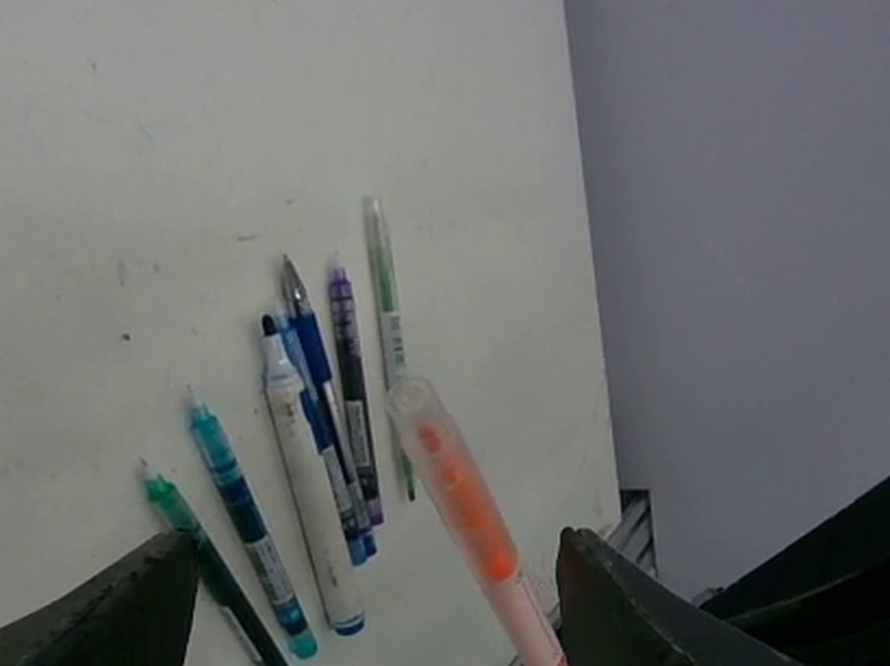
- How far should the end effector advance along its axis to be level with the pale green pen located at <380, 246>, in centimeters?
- The forward distance from the fingertips along the approach axis to the pale green pen located at <380, 246> is 23.8cm.
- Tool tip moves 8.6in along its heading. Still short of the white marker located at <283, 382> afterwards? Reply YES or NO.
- NO
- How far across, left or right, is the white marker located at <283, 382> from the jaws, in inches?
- Measured sideways from the fingers, the position of the white marker located at <283, 382> is 1.9in to the left.
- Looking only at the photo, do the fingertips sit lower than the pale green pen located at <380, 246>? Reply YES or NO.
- YES.
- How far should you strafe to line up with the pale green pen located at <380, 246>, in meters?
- Centering the tool tip on the pale green pen located at <380, 246> calls for a sideways translation of 0.015m to the left.
